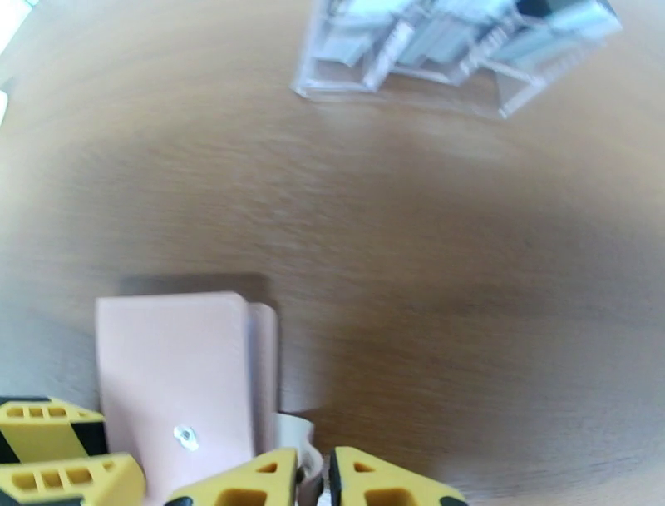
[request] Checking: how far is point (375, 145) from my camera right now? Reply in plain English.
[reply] Maybe 5 in.
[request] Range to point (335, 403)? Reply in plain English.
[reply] It's about 5 in away.
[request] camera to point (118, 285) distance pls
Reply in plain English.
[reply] Point (118, 285) sits about 6 in away.
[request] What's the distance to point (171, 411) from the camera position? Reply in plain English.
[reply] Approximately 5 in.
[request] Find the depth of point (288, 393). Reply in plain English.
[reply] Maybe 5 in.
